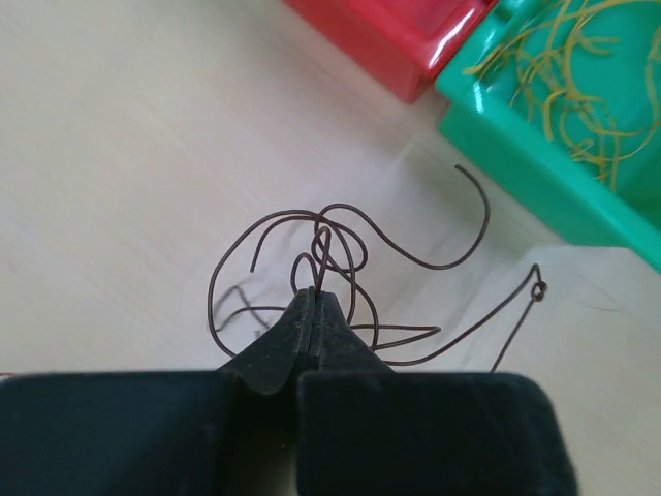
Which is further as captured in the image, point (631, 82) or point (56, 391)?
point (631, 82)

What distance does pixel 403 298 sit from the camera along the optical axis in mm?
236

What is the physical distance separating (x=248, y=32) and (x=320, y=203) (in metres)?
0.11

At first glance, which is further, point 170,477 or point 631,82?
point 631,82

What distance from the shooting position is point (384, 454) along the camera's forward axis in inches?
1.19

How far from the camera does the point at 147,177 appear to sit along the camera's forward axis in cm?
24.4

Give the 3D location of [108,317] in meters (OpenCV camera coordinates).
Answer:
(-0.139, 0.040, 0.249)

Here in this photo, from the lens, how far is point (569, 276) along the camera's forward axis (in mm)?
228

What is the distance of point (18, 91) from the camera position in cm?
24.8

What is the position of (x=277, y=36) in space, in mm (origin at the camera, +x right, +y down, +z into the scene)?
(-33, -127, 235)

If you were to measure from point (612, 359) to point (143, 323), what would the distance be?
0.28m

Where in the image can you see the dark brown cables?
(322, 243)

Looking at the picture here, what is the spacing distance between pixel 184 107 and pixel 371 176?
4.70 inches

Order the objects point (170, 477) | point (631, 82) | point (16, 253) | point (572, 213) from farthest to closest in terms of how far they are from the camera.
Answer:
point (16, 253) → point (631, 82) → point (572, 213) → point (170, 477)

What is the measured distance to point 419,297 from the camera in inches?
9.25

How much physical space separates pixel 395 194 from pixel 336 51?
9.0cm

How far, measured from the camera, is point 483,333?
0.23 meters

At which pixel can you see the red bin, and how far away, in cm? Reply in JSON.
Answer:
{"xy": [387, 36], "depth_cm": 15.6}

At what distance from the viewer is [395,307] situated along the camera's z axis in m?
0.24
